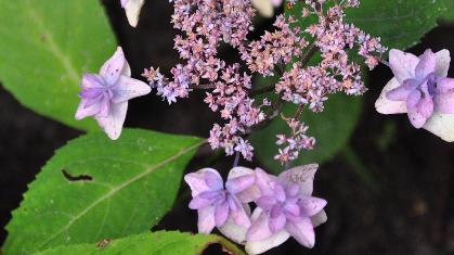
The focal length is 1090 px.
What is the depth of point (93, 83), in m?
0.45
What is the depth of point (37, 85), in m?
0.57
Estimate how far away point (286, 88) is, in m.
0.43
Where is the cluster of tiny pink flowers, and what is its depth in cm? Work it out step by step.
Pixel: (266, 53)
Endpoints: (146, 77), (376, 38)
Apparent size = √((376 − 146)² + (77 − 38)²) = 233 px
Physical size ≈ 9.4 cm
Depth = focal length × physical size / apparent size = 1090 × 9.4 / 233 = 44.0 cm
